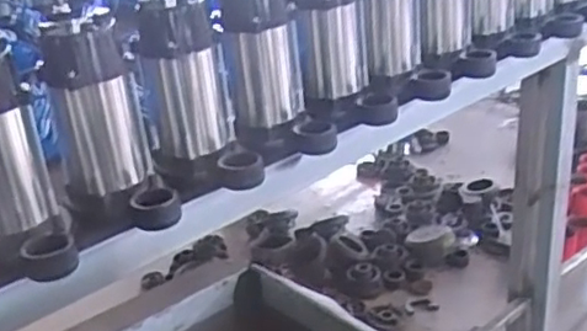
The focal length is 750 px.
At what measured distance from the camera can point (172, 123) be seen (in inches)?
37.29

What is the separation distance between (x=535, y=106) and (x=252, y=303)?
89.7cm

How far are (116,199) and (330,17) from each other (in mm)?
398

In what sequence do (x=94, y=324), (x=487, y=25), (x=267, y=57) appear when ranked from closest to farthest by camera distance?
(x=94, y=324)
(x=267, y=57)
(x=487, y=25)

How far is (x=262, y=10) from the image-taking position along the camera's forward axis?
39.65 inches

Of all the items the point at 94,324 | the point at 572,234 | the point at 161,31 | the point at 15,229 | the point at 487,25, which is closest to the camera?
the point at 94,324

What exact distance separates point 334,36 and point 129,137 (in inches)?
13.72

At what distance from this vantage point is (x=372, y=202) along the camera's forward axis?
237.5 cm

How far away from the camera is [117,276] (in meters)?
0.865

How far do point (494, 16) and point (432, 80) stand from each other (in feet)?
1.099

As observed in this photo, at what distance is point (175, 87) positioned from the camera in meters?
0.907

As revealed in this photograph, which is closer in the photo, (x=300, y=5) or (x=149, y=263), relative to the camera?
(x=149, y=263)

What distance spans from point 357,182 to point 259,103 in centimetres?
149.0

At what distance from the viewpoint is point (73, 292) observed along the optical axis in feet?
2.719

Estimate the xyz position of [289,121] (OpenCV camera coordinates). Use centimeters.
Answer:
(-0.5, -6.0, 101.2)

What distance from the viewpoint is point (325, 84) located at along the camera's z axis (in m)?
1.155

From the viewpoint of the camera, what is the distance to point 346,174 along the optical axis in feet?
8.337

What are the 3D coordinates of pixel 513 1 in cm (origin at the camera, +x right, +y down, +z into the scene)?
(39.7, -29.5, 138.0)

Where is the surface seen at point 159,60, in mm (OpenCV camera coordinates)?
(-157, -123, 875)

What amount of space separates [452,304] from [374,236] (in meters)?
0.303

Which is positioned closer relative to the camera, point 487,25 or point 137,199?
point 137,199

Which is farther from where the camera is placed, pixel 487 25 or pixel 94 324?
pixel 487 25

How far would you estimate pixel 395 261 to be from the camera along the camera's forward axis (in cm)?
205.8
